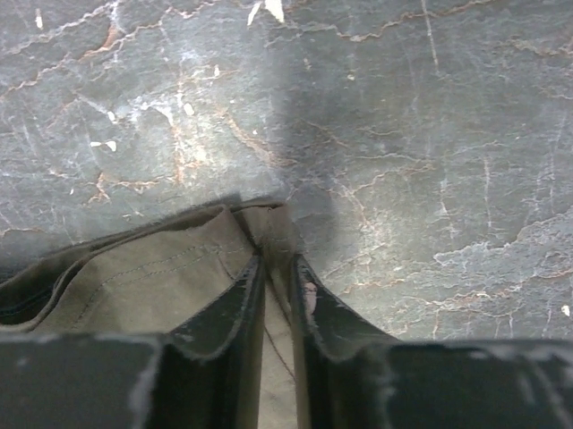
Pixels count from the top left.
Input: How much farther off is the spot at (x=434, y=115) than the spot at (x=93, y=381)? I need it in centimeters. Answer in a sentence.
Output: My estimate is 9.7 cm.
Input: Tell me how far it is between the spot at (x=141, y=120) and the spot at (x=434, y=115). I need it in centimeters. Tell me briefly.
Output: 9.9 cm
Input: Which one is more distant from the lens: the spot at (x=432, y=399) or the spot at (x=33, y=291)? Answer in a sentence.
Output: The spot at (x=33, y=291) is more distant.
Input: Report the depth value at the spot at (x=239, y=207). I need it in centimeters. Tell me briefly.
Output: Estimated at 14.4 cm.
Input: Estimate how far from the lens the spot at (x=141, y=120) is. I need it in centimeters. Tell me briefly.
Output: Depth: 13.2 cm.
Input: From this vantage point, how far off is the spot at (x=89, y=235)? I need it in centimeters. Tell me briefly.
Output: Depth: 15.1 cm.
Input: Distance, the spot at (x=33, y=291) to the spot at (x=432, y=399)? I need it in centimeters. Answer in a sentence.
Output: They're about 17.0 cm apart.
